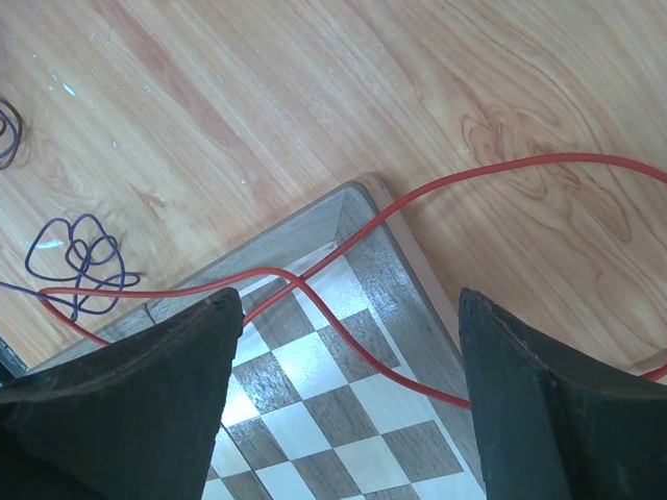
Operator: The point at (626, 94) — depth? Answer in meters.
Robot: 0.157 m.
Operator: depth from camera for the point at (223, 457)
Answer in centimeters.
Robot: 26.7 cm.
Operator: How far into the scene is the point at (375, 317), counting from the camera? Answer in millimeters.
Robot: About 199 mm from the camera.
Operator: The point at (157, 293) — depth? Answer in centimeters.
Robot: About 23.7 cm.
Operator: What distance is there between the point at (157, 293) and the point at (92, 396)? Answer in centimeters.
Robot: roughly 17.3 cm
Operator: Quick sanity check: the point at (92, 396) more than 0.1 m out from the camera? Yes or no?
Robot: No.
